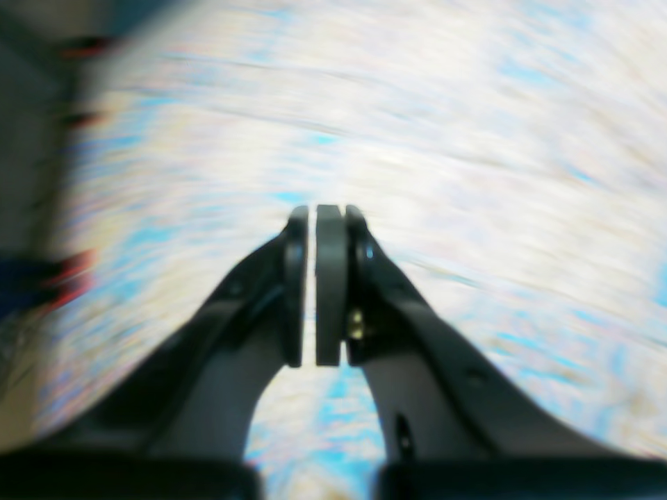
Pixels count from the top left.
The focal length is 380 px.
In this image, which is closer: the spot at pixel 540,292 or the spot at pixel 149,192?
The spot at pixel 540,292.

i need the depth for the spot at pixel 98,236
0.576 m.

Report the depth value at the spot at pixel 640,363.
0.244 m.

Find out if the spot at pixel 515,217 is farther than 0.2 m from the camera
Yep.

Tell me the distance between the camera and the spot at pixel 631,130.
0.308 m.

